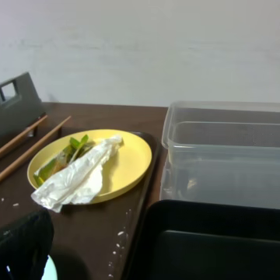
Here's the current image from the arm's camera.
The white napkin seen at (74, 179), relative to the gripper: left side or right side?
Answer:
left
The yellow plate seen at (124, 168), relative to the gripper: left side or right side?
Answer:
left
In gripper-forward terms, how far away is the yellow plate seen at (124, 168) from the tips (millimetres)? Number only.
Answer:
267
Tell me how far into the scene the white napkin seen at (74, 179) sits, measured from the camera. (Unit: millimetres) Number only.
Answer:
331
